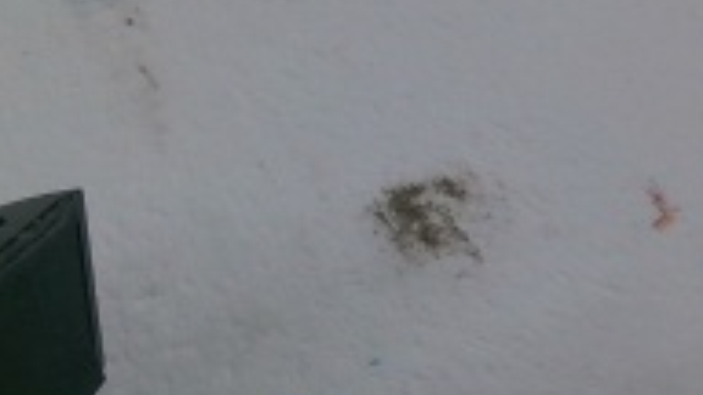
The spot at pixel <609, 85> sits 19.7 cm from the camera.
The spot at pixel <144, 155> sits 15.8 cm from the camera.
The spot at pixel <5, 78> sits 16.0 cm from the camera.
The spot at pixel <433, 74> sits 18.5 cm from the camera.
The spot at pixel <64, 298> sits 9.0 cm from the camera.
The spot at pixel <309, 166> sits 16.4 cm from the camera.
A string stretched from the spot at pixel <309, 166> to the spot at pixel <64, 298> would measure 8.0 cm.
